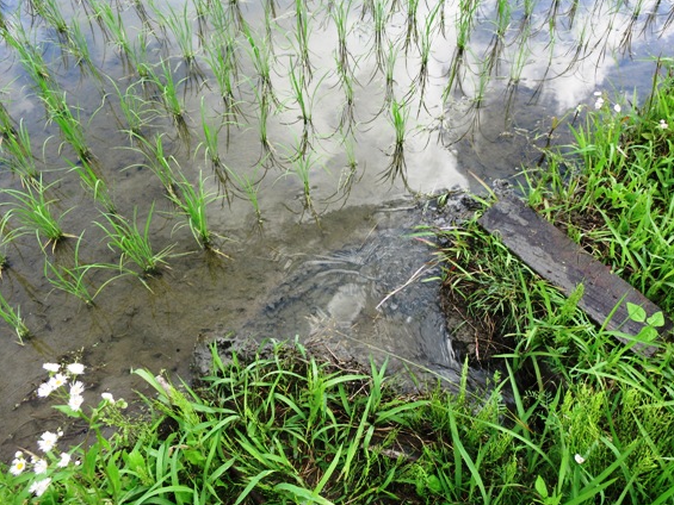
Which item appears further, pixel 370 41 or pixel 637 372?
pixel 370 41

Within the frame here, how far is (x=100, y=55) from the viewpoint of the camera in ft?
12.3

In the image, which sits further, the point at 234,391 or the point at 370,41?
the point at 370,41

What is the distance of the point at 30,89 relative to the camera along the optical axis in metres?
3.48

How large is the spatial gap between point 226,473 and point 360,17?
359cm

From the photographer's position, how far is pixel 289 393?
80.8 inches

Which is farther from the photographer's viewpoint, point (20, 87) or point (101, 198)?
point (20, 87)

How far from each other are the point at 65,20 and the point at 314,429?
3.91 m

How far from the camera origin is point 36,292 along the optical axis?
2.60 metres

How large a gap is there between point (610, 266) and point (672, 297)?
0.28 meters

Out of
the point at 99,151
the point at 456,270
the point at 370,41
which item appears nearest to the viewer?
the point at 456,270

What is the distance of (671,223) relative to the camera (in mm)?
2266

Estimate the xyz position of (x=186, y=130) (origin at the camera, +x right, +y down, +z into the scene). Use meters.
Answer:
(-1.02, -0.83, 3.27)

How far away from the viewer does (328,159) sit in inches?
124

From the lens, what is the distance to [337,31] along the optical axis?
3865mm

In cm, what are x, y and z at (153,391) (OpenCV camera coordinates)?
(-85, 64, 225)

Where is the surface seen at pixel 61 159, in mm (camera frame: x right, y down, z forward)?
(-1778, -605, 3131)

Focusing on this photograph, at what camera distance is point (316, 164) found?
3.12 m

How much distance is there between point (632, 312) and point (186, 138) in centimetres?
274

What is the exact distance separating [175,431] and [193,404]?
170 millimetres

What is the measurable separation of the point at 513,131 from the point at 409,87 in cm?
81

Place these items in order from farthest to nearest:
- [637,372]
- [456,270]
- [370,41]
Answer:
[370,41] → [456,270] → [637,372]

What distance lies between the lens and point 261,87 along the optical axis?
344 cm
